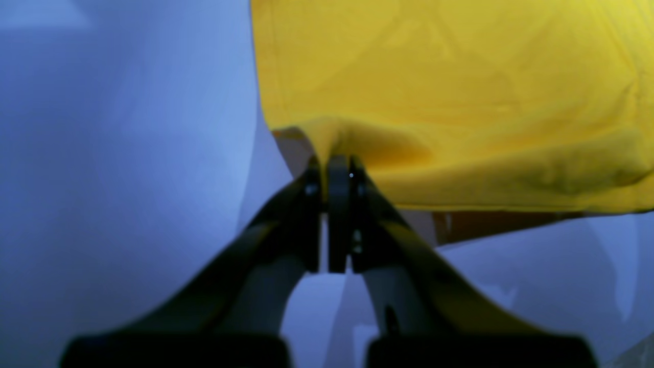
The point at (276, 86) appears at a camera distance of 25 cm.
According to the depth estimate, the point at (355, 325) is 19 cm from the camera.
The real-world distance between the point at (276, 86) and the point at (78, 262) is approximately 20 cm.
